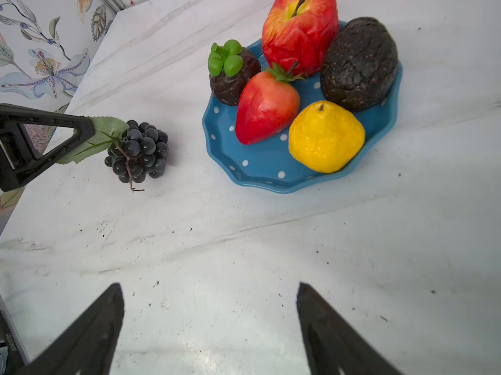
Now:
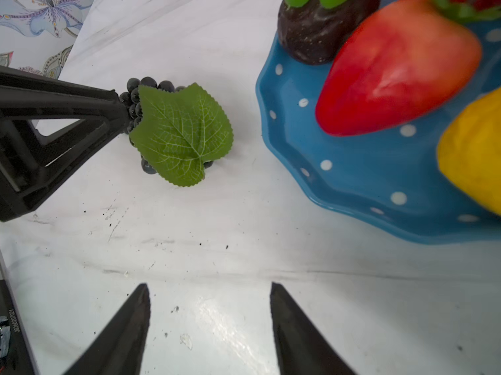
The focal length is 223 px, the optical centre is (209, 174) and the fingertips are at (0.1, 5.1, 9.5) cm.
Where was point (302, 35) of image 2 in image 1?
[221, 90]
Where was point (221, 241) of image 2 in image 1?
[187, 226]
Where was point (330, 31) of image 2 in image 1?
[234, 87]
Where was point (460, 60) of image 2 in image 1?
[285, 98]
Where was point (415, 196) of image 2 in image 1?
[289, 172]
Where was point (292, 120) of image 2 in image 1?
[226, 139]
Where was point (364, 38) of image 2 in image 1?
[247, 90]
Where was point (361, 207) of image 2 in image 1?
[261, 182]
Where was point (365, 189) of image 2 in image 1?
[265, 172]
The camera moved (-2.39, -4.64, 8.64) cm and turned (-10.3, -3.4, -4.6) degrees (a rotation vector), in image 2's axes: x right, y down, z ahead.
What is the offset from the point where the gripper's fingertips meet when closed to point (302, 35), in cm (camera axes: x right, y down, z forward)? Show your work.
Match in image 1: (221, 90)
Lens distortion: small
Without the rotation = (221, 90) rotated by (10.3, 3.4, 4.6) degrees = (245, 42)
Disparity in x = 245 − 302 = -57 px
Pixels from centre = 245 − 209 = 36 px
Depth = (focal length × move right − pixels from centre × move ahead) / disparity = (223 × (-2.39) − 36 × 8.64) / (-57) = (-532.97 − 311.04) / (-57) = -844.01 / (-57) = 14.8 cm
Right of the camera ≈ 6.3 cm
Down from the camera ≈ -8.7 cm
From the fingertips = (right, down, depth) − fingertips = (6.3, -8.7, 14.8) − (0.1, 5.1, 9.5) = (6.2, -13.8, 5.3) cm
Between the fingers? no
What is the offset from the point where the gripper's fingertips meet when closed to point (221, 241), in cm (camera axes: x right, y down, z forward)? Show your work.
Match in image 1: (187, 226)
Lens distortion: small
Without the rotation = (187, 226) rotated by (10.3, 3.4, 4.6) degrees = (198, 184)
Disparity in y = 184 − 241 = -57 px
Pixels from centre = 184 − 174 = 10 px
Depth = (focal length × move down − pixels from centre × move ahead) / disparity = (223 × (-4.64) − 10 × 8.64) / (-57) = (-1034.72 − 86.4) / (-57) = -1121.12 / (-57) = 19.7 cm
Right of the camera ≈ 1.1 cm
Down from the camera ≈ 5.5 cm
From the fingertips = (right, down, depth) − fingertips = (1.1, 5.5, 19.7) − (0.1, 5.1, 9.5) = (1.0, 0.4, 10.2) cm
Between the fingers? no
